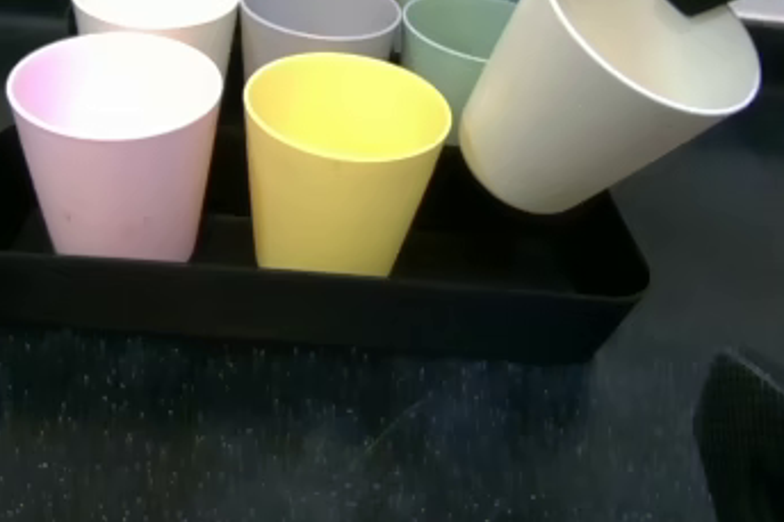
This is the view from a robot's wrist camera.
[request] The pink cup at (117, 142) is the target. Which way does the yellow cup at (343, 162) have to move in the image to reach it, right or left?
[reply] left
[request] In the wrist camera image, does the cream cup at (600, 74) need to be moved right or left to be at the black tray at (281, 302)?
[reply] left
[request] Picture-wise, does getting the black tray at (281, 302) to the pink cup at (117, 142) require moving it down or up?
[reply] up
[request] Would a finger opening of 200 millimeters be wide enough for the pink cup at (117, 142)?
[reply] yes
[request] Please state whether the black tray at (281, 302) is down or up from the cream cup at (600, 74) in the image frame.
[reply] down
